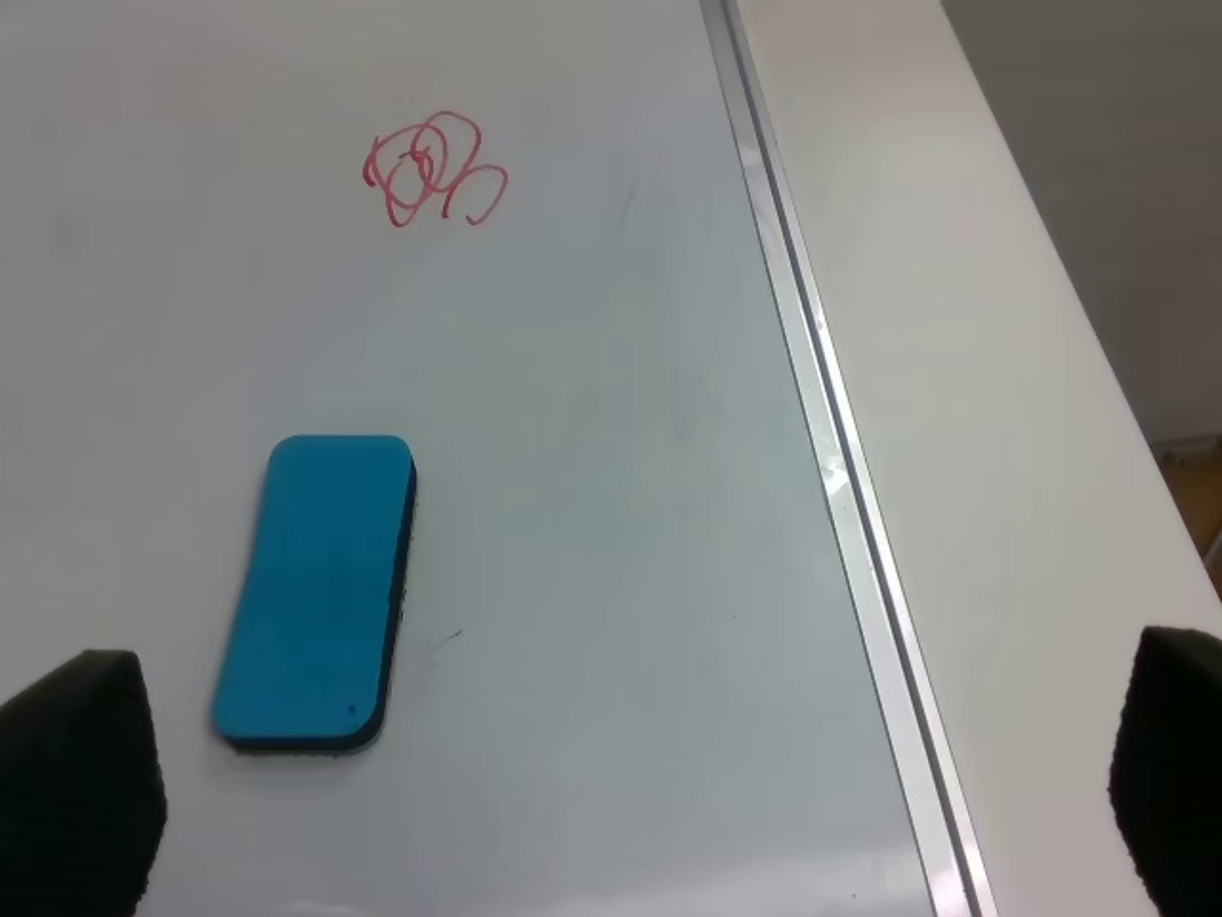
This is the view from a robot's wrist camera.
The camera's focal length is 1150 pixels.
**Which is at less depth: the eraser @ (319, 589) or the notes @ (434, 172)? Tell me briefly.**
Of the eraser @ (319, 589) and the notes @ (434, 172), the camera is closer to the eraser.

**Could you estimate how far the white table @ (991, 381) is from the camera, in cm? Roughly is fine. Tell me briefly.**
The z-distance from the camera to the white table @ (991, 381) is 48 cm.

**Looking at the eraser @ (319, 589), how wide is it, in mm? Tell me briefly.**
The eraser @ (319, 589) is approximately 57 mm in width.

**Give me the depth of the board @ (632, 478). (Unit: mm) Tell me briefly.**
The camera is separated from the board @ (632, 478) by 453 mm.

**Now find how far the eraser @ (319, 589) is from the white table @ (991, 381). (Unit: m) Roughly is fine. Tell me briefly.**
The eraser @ (319, 589) lies at a distance from the white table @ (991, 381) of about 0.28 m.

